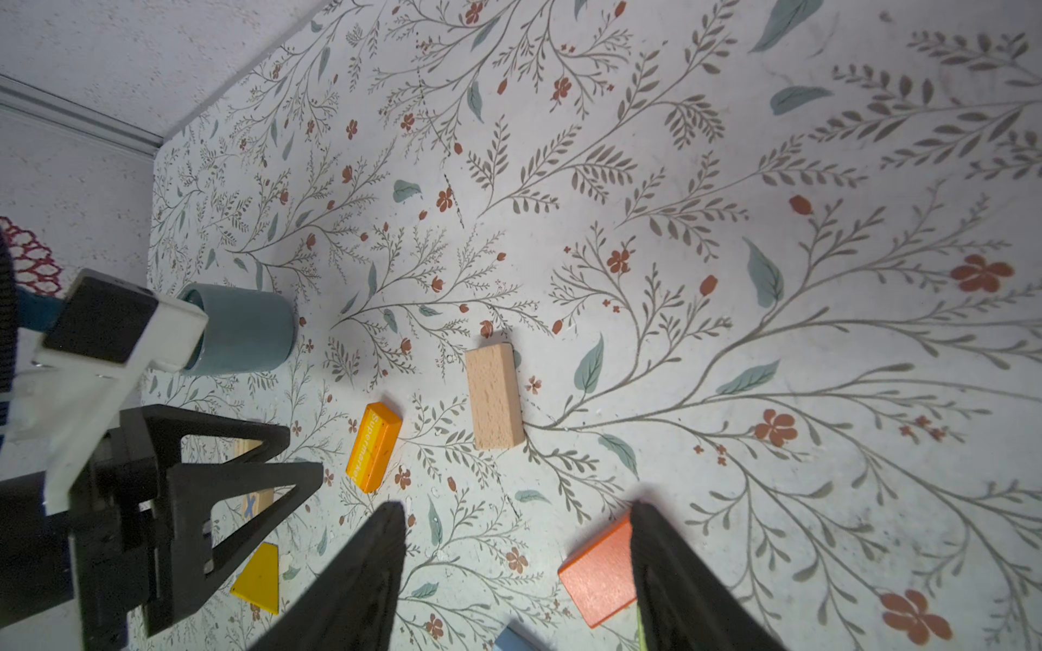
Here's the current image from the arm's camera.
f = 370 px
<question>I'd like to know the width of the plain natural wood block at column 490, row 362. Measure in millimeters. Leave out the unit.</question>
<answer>32</answer>
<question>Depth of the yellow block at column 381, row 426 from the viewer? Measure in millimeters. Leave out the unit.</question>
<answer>275</answer>
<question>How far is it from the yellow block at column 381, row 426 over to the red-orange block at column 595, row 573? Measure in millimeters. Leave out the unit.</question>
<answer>174</answer>
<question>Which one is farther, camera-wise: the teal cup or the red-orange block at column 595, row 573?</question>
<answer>teal cup</answer>
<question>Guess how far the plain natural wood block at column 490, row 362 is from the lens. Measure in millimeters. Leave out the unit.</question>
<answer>231</answer>
